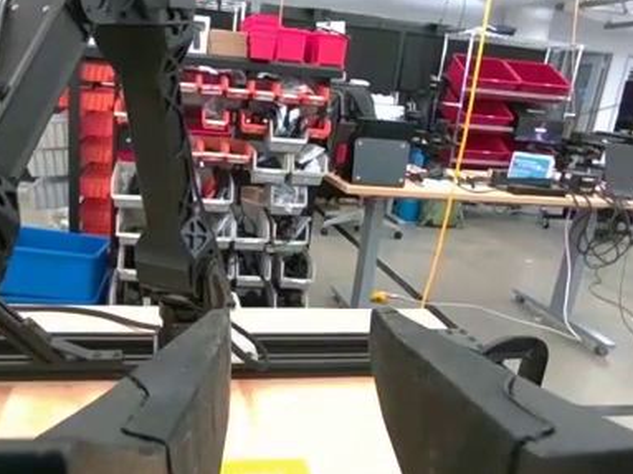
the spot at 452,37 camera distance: 5.00 m
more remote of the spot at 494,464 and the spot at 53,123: the spot at 53,123
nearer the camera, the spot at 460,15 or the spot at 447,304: the spot at 447,304
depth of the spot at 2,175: 0.28 m
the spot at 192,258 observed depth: 0.52 m
